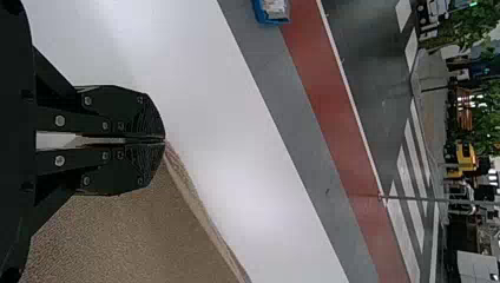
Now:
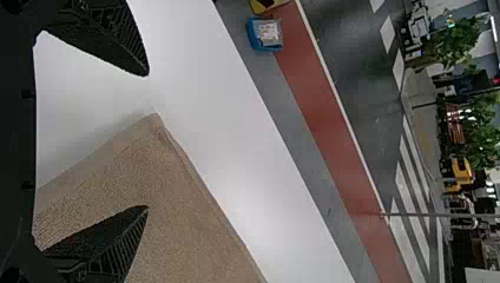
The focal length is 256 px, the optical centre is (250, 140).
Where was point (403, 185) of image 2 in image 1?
[405, 169]
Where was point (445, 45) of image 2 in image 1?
[463, 25]
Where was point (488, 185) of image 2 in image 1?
[491, 173]
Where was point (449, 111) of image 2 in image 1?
[460, 96]
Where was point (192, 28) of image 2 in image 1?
out of view
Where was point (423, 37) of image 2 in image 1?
[442, 15]
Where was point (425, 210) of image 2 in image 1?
[424, 194]
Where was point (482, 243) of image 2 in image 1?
[478, 228]
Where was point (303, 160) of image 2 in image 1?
[304, 140]
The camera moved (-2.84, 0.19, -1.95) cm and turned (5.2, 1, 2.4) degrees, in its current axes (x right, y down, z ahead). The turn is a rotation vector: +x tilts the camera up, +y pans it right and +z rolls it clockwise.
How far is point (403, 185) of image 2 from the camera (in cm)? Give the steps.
In image 1: (405, 169)
Lens distortion: small
Without the rotation = (405, 169) rotated by (-5.2, -1, -2.4) degrees = (403, 186)
Parallax in y = 186 − 185 = 1 px, too small to triangulate
Depth ≈ 446.1 cm
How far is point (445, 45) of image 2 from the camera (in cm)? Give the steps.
In image 1: (463, 25)
Lens distortion: small
Without the rotation = (463, 25) rotated by (-5.2, -1, -2.4) degrees = (444, 45)
Parallax in x = 444 − 445 = -1 px, too small to triangulate
Depth ≈ 726.4 cm
